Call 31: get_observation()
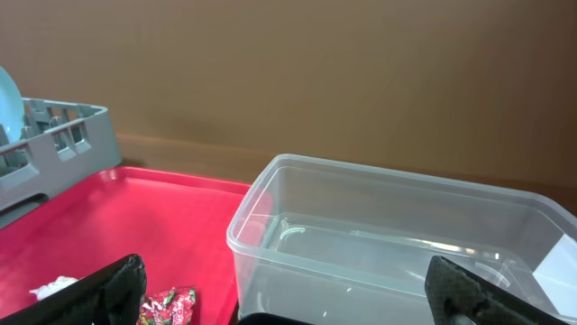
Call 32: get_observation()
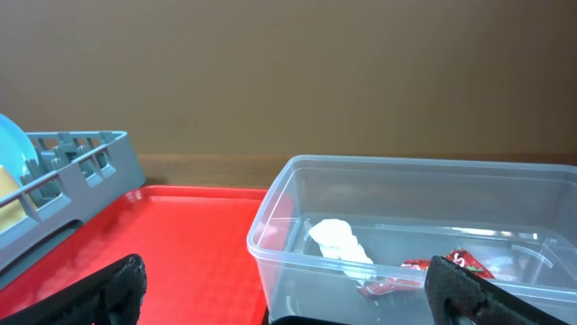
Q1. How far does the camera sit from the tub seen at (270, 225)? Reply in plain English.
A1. It's about 27.1 centimeters away.

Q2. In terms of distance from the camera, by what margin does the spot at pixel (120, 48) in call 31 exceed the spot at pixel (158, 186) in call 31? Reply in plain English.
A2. About 12.0 centimeters further away.

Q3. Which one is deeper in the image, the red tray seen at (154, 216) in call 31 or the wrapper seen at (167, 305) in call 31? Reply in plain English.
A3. The red tray, I'd say.

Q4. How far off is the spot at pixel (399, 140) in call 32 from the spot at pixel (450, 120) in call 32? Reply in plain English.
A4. They're about 9.9 centimeters apart.

